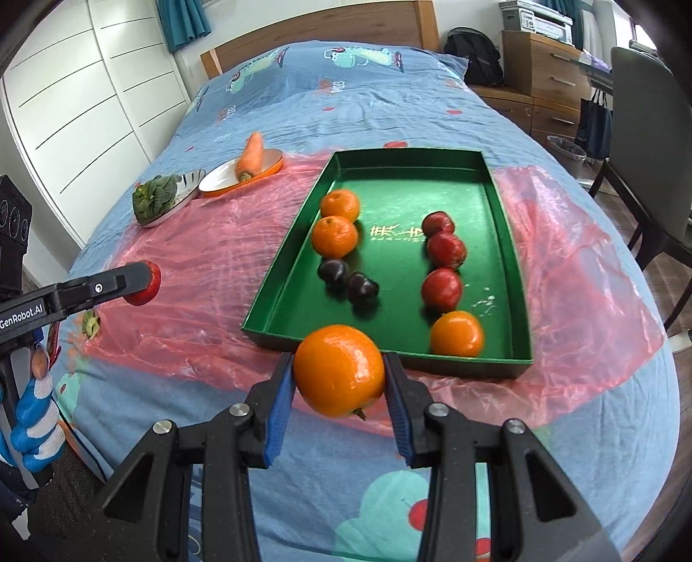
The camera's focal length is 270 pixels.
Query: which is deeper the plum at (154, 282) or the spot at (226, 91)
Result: spot at (226, 91)
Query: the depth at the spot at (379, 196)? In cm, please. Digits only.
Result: 31.5
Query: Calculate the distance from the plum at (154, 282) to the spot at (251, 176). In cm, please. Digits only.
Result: 33.5
